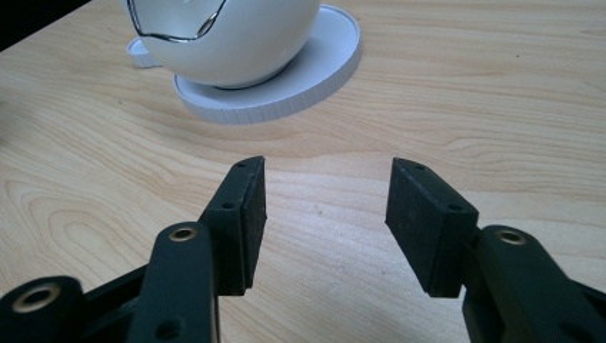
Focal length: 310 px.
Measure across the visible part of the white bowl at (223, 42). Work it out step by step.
Real size ≈ 10.6 cm
Opposite edges: (143, 44), (303, 44)
Size in pixels = 303 - 143 = 160 px
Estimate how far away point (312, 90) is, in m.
0.224
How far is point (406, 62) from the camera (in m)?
0.244
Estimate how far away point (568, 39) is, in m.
0.224
